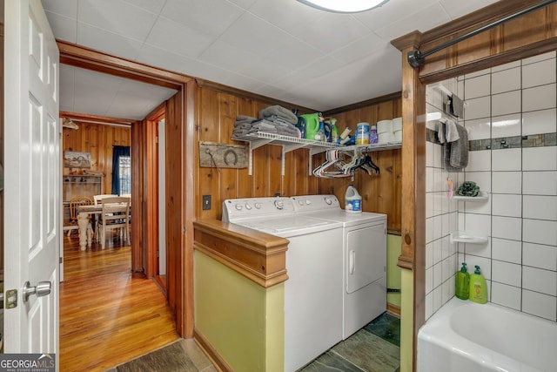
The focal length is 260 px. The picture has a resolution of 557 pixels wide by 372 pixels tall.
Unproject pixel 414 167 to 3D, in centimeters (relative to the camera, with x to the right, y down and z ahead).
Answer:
(75, -10, 142)

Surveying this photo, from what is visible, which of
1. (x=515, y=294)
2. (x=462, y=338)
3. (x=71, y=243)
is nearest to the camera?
(x=462, y=338)

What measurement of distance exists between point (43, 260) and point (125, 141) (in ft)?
20.0

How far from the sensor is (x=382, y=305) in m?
2.31

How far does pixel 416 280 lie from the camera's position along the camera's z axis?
4.68 ft

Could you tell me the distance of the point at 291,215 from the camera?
2238 mm

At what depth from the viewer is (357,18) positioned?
4.01 feet

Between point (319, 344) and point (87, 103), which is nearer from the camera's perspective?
point (319, 344)

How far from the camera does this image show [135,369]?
1685 mm

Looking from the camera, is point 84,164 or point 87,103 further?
point 84,164

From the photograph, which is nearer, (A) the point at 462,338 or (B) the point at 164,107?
(A) the point at 462,338

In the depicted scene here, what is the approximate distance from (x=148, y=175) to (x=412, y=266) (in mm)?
2928

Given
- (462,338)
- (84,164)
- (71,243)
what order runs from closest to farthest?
(462,338) → (71,243) → (84,164)

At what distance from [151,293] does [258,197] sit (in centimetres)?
164

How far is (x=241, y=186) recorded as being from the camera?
229 cm

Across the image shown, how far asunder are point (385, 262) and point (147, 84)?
254 cm

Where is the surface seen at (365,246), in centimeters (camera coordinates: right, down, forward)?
(70, 48, 207)

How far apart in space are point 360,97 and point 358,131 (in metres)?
0.37

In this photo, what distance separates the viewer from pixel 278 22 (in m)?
1.26

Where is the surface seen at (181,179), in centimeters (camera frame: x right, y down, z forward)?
(-76, -5, 200)

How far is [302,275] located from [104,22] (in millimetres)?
1722

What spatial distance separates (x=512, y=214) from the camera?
1747 mm

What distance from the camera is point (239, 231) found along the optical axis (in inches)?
62.6
